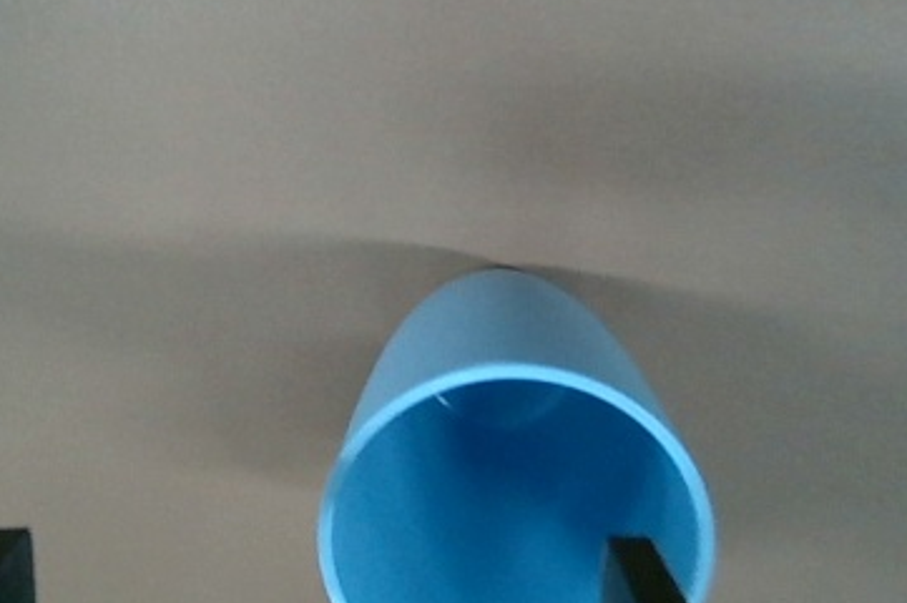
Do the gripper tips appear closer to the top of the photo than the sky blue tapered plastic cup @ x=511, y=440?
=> no
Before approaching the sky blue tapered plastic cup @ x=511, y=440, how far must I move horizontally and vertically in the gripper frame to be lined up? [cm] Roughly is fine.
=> right 5 cm; down 3 cm
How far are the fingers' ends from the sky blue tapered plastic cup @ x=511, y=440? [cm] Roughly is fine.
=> 14 cm
